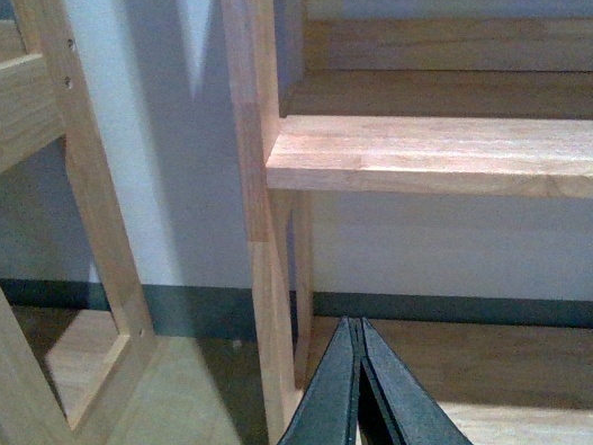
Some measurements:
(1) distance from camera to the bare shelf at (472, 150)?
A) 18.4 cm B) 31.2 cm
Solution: B
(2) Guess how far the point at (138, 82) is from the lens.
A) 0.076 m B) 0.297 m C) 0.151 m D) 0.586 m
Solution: D
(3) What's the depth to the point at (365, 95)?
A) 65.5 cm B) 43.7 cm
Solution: B
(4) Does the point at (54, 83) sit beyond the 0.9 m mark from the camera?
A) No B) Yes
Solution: A
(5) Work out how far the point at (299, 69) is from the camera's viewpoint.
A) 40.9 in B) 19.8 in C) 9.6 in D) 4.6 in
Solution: B
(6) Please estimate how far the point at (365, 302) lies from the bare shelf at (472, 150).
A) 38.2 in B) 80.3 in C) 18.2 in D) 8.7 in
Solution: C
